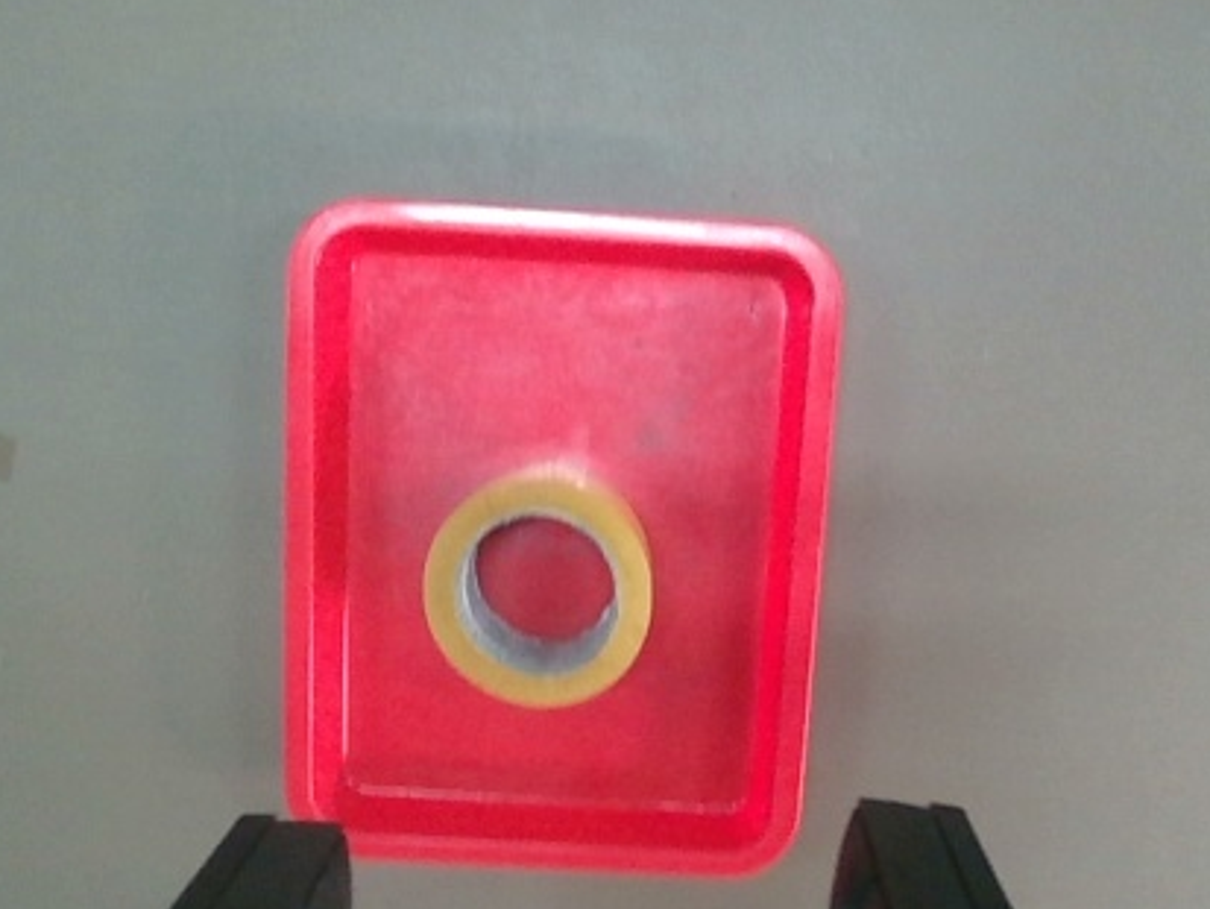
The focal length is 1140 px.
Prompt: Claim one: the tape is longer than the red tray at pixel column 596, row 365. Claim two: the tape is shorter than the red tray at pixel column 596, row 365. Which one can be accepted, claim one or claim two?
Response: claim two

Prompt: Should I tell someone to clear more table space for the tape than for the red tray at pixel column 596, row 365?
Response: no

